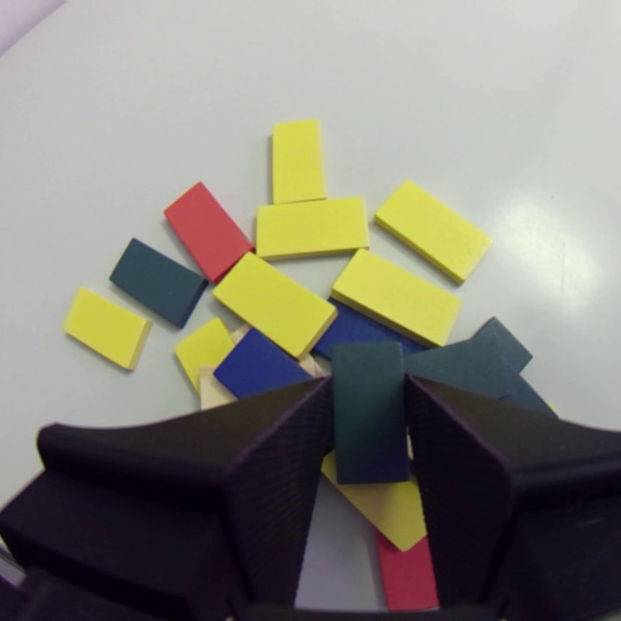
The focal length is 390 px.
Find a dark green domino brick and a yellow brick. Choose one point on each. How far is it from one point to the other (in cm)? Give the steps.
Dark green domino brick: pixel (151, 277), depth ≈ 13.8 cm
Yellow brick: pixel (415, 216), depth ≈ 14.5 cm
Offset across the image ≈ 10.5 cm
Depth offset = 14.5 - 13.8 = 0.7 cm
Straight-line distance = sqrt(offset across the image^2 + depth offset^2) = sqrt(10.5^2 + 0.7^2) = 10.5 cm
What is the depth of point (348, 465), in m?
0.124
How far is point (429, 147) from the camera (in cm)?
16.1
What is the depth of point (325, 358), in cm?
13.1
